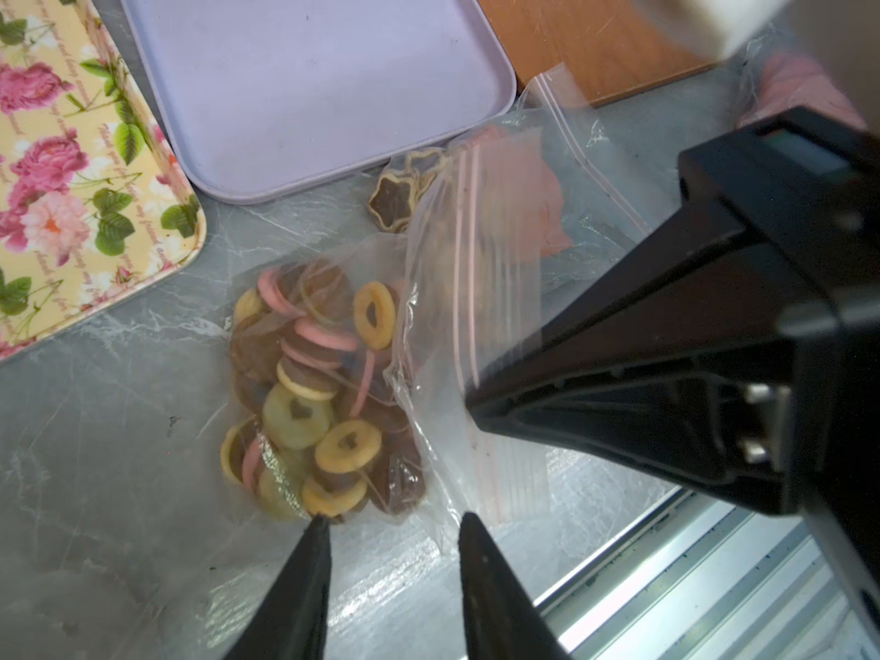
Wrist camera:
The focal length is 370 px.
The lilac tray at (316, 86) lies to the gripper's left.
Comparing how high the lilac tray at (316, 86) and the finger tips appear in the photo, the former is higher.
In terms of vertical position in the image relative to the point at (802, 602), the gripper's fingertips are further up.
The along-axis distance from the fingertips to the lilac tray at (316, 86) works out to 21.4 centimetres.
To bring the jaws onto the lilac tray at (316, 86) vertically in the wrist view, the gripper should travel 10.9 centimetres up.
